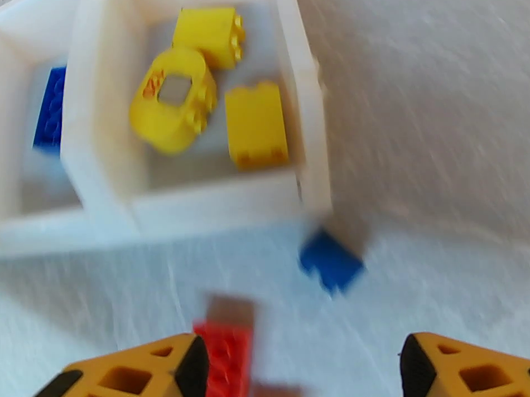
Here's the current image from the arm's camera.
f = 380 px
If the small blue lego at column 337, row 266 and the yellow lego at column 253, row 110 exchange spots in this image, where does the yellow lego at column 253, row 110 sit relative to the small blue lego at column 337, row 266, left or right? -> right
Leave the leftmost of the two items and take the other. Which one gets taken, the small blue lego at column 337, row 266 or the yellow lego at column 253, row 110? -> the small blue lego
